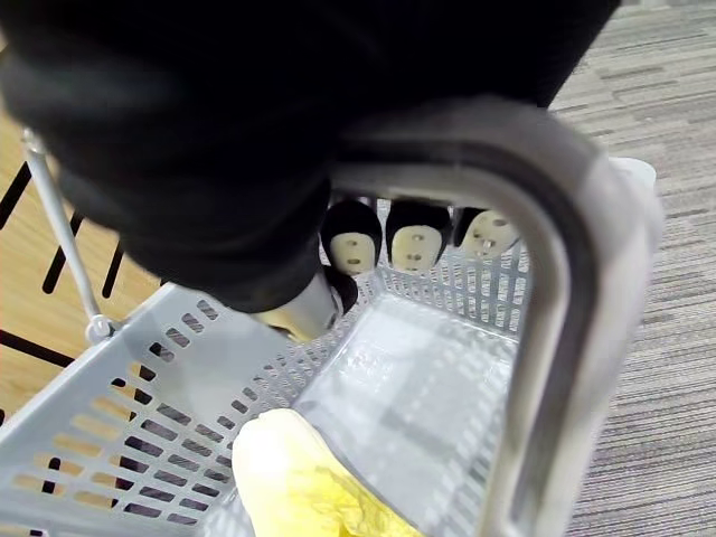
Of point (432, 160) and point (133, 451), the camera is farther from point (133, 451).
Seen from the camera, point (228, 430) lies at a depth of 274 mm.
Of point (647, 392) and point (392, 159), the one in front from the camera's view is point (392, 159).
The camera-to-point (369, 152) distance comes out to 63 mm.
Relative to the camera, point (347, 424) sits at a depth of 310 mm.
